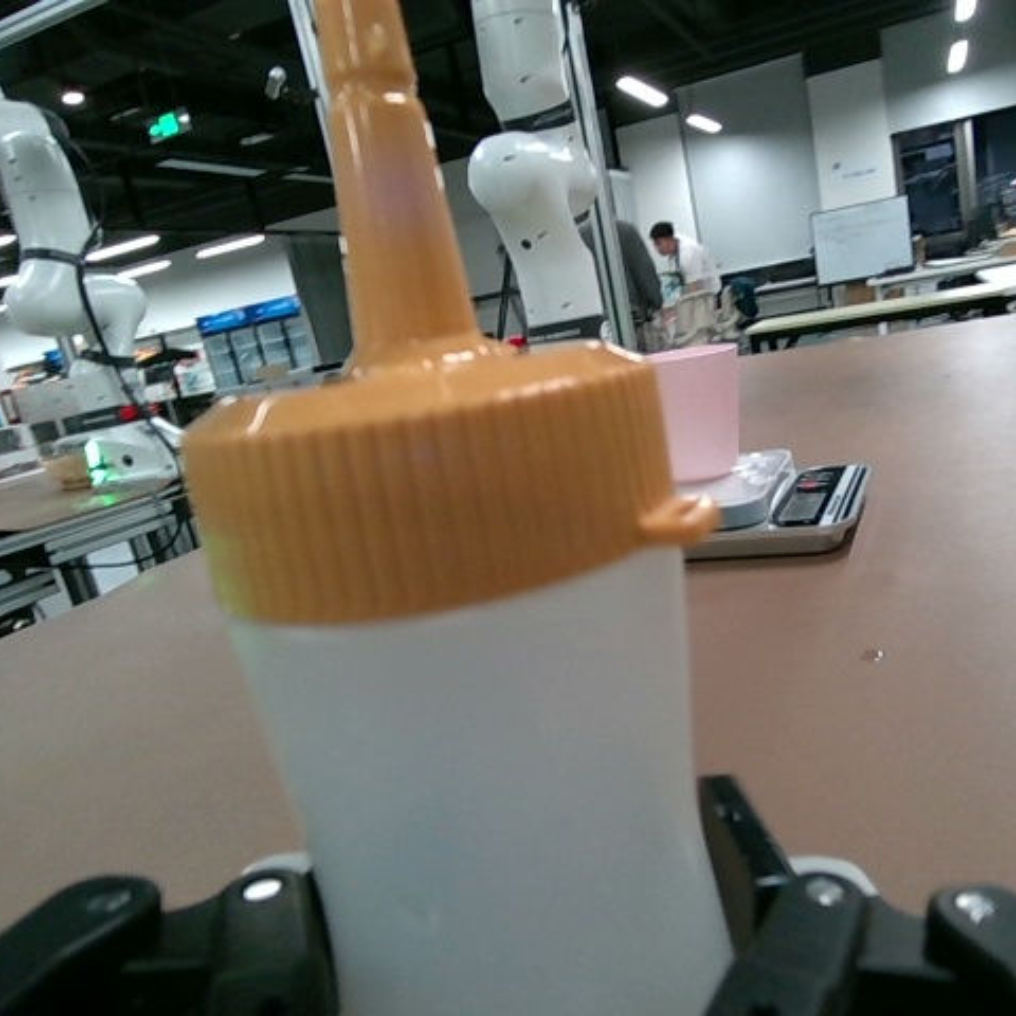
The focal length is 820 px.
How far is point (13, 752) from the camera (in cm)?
41.4
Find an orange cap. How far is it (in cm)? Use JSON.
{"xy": [470, 470], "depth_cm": 8.0}
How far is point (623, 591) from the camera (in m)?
0.09
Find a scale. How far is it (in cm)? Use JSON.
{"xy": [782, 513], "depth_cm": 50.6}
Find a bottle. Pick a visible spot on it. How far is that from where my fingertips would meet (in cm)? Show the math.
Where the fingertips would meet: pixel (579, 809), depth ≈ 16.4 cm
Bottle: pixel (447, 530), depth ≈ 8.0 cm
Forward = object depth - fingertip depth = 8.0 - 16.4 = -8.4 cm
Right of the fingertips ≈ -0.7 cm
Down from the fingertips ≈ -5.8 cm
Distance = √(forward² + right² + down²) = √((-8.4)² + (-0.7)² + (-5.8)²) = 10.2 cm
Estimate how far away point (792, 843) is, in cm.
24.4
